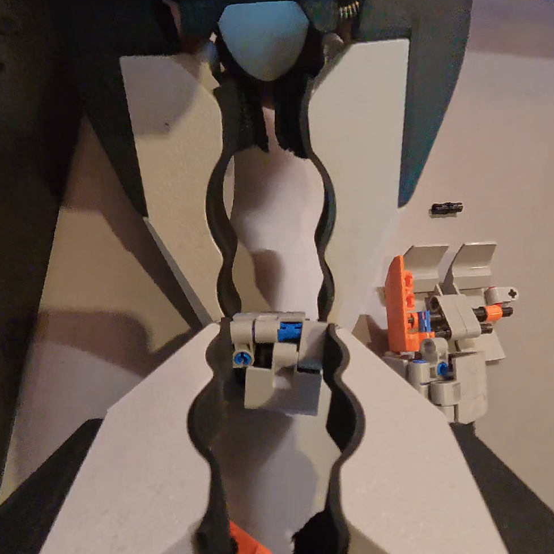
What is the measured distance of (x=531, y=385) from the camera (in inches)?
8.70

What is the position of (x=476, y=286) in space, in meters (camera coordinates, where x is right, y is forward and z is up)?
(0.097, 0.227, -0.008)

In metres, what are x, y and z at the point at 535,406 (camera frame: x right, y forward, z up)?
(0.127, 0.216, -0.066)

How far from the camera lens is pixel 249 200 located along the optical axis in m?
0.222

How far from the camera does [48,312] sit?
0.574 ft

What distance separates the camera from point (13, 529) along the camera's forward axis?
6.3 cm

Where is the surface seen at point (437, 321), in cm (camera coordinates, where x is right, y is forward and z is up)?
(7.3, 20.9, -2.3)

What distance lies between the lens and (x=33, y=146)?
7.32 inches

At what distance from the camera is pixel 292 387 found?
0.141 m

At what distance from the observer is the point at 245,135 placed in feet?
0.539

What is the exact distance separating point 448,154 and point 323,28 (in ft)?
0.560

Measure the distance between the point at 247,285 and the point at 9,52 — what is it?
0.411ft

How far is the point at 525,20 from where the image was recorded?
0.336m

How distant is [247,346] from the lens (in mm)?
147
